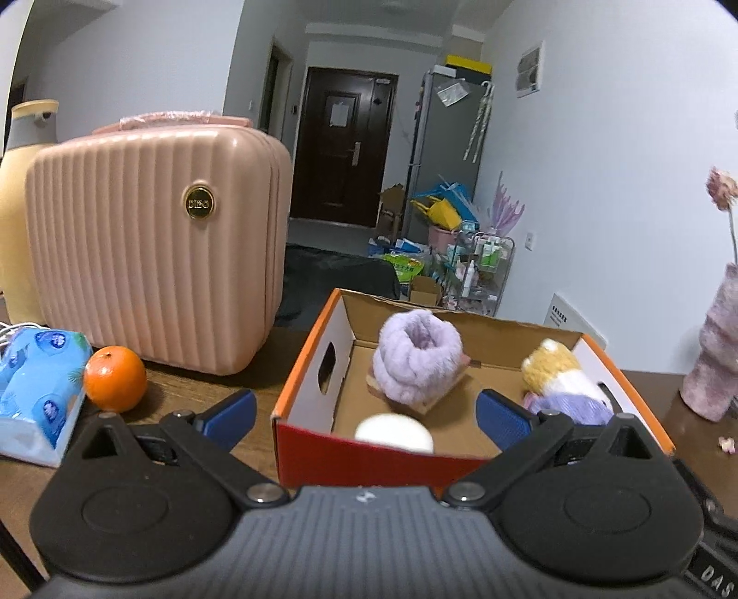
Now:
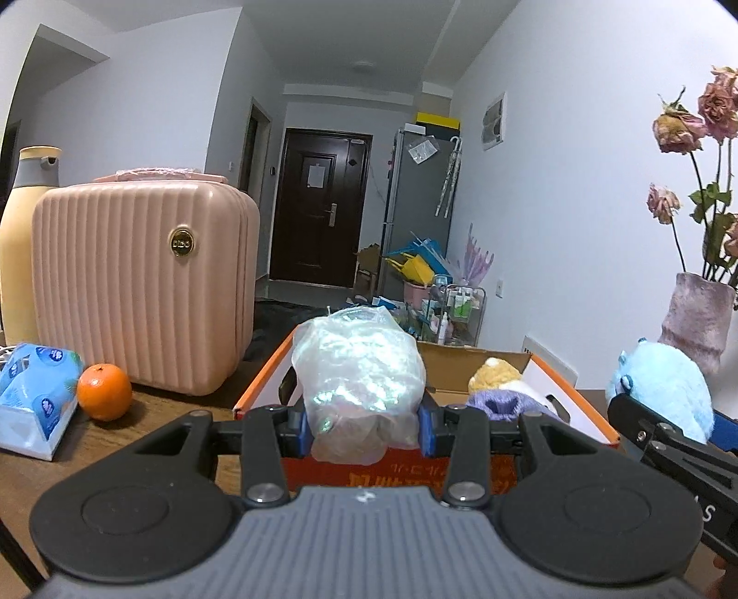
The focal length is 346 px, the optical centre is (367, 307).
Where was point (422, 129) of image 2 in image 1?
[452, 72]
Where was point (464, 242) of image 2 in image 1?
[493, 189]
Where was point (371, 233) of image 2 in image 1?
[396, 174]
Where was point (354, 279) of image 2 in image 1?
[376, 219]
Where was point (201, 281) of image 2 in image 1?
[224, 249]
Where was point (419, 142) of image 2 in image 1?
[449, 84]
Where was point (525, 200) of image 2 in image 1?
[561, 153]
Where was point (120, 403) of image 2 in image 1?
[133, 394]
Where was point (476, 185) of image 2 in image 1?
[508, 133]
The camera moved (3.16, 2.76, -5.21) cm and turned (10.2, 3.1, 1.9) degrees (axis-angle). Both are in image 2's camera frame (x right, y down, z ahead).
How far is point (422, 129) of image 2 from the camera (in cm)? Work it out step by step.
In image 1: (452, 72)
Lens distortion: too large to triangulate
Depth by eye ~ 264.4 cm
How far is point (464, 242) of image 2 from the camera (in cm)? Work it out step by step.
In image 1: (493, 189)
Lens distortion: too large to triangulate
Depth by eye ~ 241.9 cm
